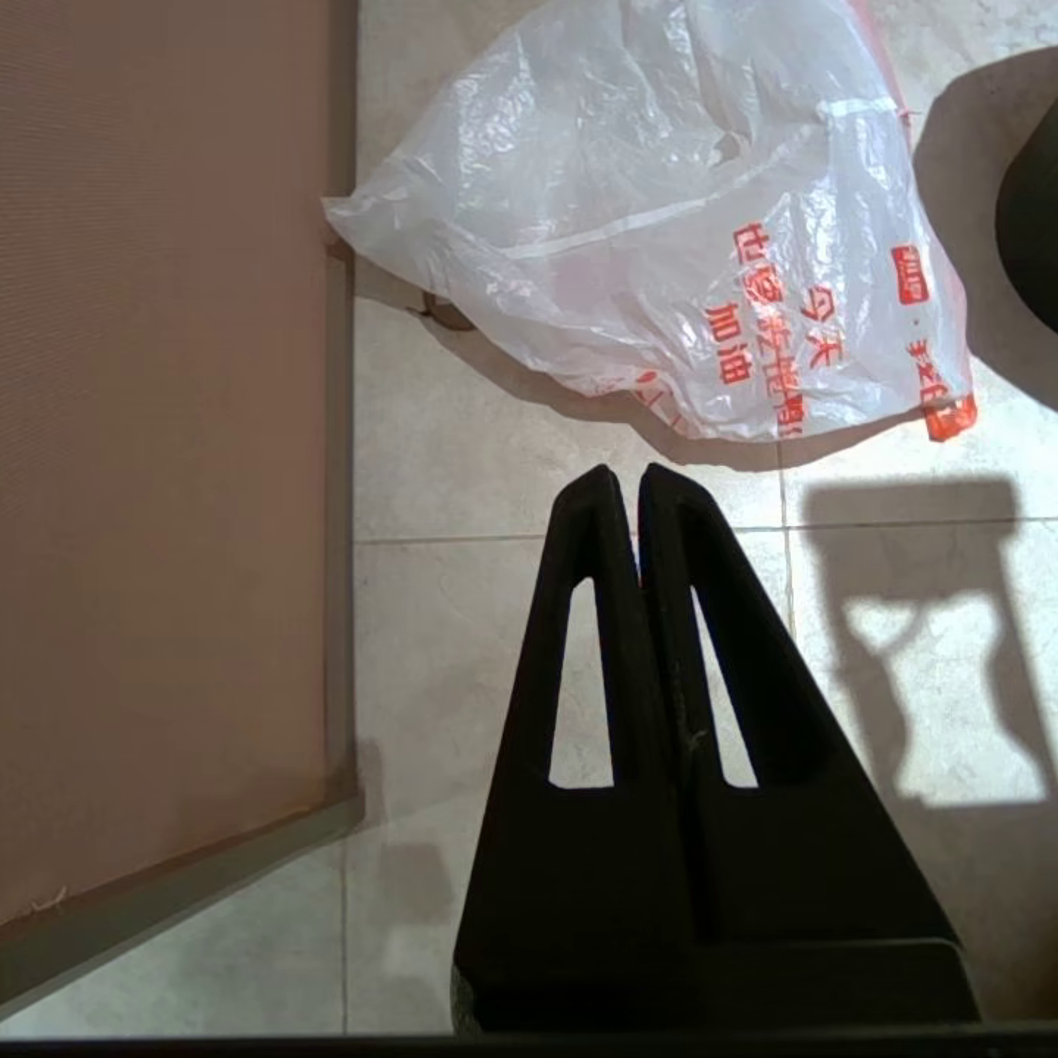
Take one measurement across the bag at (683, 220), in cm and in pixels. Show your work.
Real size ~ 37.9 cm
Edge pixels: (329, 220), (926, 220)
Size in pixels = 926 - 329 = 597 px
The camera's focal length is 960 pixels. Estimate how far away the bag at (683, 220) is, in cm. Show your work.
Distance from the camera = focal length * real size / size in pixels = 960 * 37.9 / 597 = 60.9 cm
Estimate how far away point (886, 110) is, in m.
0.597
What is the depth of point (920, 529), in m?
0.666
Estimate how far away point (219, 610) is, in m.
0.467
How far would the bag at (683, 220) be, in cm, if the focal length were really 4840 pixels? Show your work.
Distance from the camera = focal length * real size / size in pixels = 4840 * 37.9 / 597 = 307.3 cm
